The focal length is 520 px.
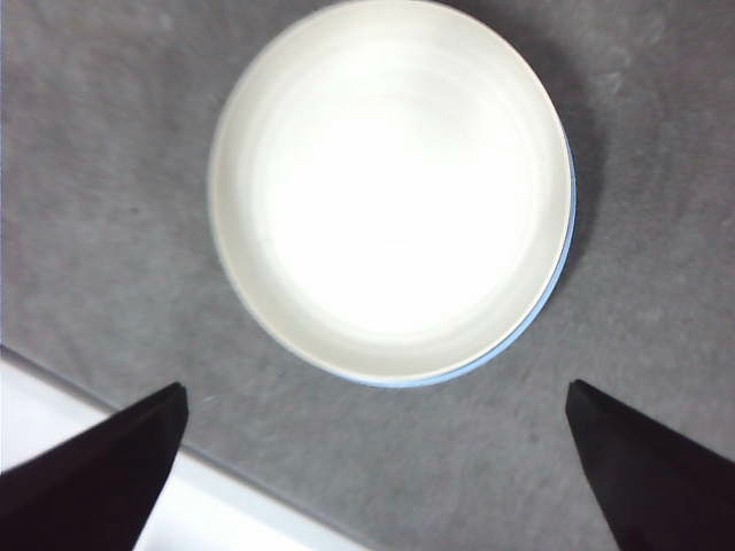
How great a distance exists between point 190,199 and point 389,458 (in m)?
0.226

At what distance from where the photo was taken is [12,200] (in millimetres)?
442

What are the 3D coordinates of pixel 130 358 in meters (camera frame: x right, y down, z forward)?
(-0.192, 0.066, 0.407)

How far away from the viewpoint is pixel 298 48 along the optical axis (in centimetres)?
31.2

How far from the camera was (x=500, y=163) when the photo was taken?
28.5cm

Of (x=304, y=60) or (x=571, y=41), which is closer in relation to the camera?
(x=571, y=41)

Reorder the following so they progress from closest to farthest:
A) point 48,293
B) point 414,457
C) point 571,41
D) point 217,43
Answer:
point 571,41 → point 414,457 → point 217,43 → point 48,293

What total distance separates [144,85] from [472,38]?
0.242m

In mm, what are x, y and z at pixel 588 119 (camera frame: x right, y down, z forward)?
(111, -81, 273)

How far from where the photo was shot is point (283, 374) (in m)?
0.357

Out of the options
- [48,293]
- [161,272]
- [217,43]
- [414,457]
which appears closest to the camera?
[414,457]

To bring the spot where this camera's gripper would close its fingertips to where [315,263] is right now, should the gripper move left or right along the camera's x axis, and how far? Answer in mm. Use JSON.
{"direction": "left", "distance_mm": 40}

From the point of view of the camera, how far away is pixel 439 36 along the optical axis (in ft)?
0.928

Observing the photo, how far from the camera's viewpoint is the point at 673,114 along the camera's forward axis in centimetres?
25.7

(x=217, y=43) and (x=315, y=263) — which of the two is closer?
(x=315, y=263)

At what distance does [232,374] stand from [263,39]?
0.230m

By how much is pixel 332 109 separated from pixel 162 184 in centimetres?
14.9

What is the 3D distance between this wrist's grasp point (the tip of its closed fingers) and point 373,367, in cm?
19.0

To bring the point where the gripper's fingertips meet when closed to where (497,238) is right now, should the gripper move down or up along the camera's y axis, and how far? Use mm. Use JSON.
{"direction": "up", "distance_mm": 50}

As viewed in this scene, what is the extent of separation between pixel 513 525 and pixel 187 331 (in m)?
0.256

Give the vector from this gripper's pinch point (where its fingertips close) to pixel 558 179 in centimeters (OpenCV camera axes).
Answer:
(9.1, -7.7, 14.0)

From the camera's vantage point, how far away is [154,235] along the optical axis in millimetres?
386

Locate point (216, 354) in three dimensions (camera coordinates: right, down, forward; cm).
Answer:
(-11.6, 5.8, 37.6)

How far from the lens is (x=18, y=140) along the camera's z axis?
433 mm

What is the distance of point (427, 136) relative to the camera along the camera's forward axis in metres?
0.300

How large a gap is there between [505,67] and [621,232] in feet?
0.344

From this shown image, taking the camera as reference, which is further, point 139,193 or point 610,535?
point 139,193
